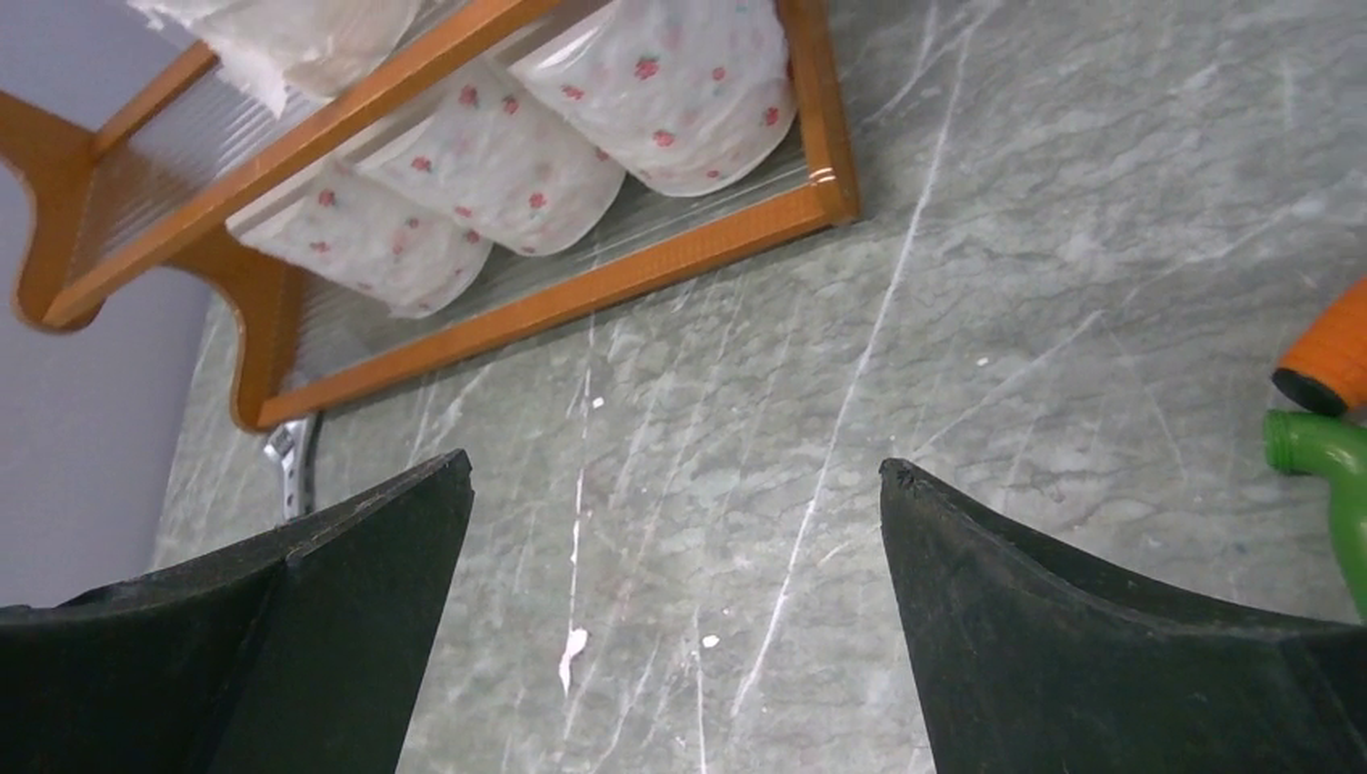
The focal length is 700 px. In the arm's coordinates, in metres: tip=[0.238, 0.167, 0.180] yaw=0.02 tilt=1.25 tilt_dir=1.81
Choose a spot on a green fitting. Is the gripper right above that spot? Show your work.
Green fitting: pixel (1317, 447)
Where the gripper would land: (914, 540)
Error right in the picture ~ 0.130 m
Error up in the picture ~ 0.018 m
Picture right, in the arm's axes = (cos(yaw), sin(yaw)) = (cos(0.02), sin(0.02)) = (1.000, 0.020)
Picture up, in the arm's axes = (-sin(yaw), cos(yaw)) = (-0.020, 1.000)
Move = error right * picture right + error up * picture up = 0.130 * (1.000, 0.020) + 0.018 * (-0.020, 1.000) = (0.130, 0.021) m
Target = tip + move = (0.238, 0.167) + (0.130, 0.021) = (0.368, 0.188) m
Length of the move = sqrt(0.130**2 + 0.021**2) = 0.132 m
Lined up (within 0.02 m)? 0.132 >= 0.02, so no
